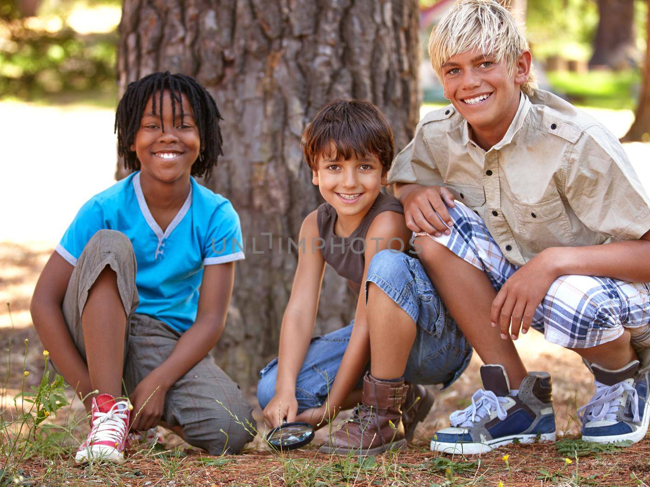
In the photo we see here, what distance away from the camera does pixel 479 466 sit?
4.13 metres

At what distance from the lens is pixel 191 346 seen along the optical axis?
16.3ft

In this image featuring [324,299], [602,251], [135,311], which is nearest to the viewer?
[602,251]

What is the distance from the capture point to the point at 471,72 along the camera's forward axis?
4.61m

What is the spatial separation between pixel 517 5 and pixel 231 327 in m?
2.06

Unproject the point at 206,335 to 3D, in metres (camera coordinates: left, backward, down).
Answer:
(0.42, -5.00, 0.33)

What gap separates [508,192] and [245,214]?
1.97m

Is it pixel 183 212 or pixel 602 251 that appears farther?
pixel 183 212

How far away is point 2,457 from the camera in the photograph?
4165 millimetres

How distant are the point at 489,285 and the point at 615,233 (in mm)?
526

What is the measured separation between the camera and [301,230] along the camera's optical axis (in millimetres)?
5187

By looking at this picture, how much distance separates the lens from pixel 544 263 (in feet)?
14.3

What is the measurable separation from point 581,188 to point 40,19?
2356cm

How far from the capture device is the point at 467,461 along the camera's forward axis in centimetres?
434

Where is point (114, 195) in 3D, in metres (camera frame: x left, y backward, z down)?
(0.77, -5.18, -0.18)

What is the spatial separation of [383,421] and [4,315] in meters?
4.62

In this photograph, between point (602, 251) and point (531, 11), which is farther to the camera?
point (531, 11)

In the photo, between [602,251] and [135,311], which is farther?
[135,311]

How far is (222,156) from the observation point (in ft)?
21.2

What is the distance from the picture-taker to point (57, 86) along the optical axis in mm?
24655

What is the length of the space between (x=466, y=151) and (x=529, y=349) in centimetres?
317

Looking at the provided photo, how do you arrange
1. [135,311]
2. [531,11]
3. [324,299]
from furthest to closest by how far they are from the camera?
1. [531,11]
2. [324,299]
3. [135,311]

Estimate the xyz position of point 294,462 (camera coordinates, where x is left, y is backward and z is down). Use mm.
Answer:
(91, -4171, 649)
